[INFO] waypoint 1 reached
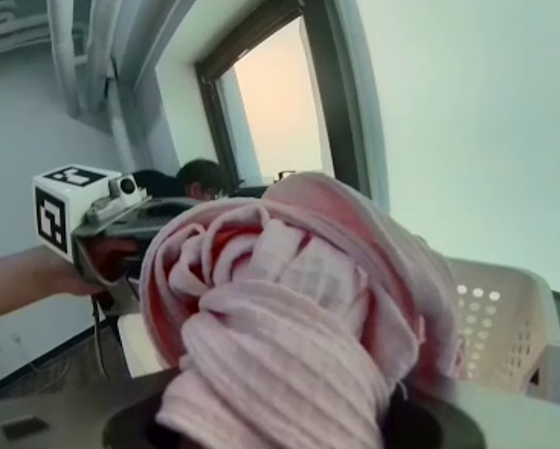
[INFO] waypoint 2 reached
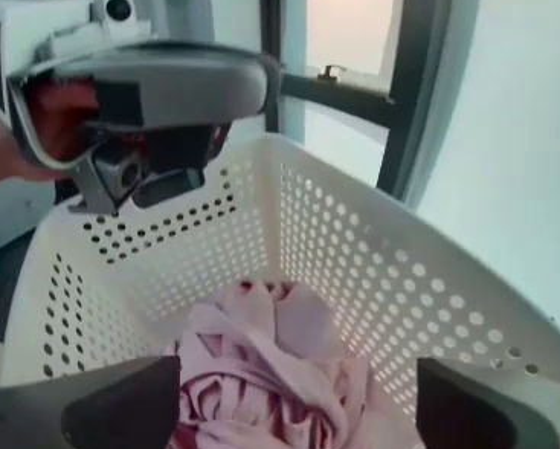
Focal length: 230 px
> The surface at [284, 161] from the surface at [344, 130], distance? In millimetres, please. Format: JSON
{"value_mm": 817}
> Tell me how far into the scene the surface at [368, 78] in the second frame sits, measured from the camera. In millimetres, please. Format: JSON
{"value_mm": 730}
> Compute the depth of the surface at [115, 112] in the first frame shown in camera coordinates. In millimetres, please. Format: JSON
{"value_mm": 1444}
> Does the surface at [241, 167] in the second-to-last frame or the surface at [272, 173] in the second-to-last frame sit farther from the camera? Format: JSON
{"value": "surface at [241, 167] in the second-to-last frame"}
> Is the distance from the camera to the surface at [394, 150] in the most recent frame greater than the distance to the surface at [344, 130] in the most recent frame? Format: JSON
{"value": false}
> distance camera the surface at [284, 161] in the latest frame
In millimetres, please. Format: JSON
{"value_mm": 258}
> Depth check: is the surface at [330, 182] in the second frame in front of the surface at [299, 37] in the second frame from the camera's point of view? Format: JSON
{"value": true}
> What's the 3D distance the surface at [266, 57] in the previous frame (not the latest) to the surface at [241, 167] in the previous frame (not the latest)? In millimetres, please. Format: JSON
{"value_mm": 647}
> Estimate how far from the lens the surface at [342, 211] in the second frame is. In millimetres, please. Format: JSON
{"value_mm": 210}
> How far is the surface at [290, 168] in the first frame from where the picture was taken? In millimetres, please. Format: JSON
{"value_mm": 1115}
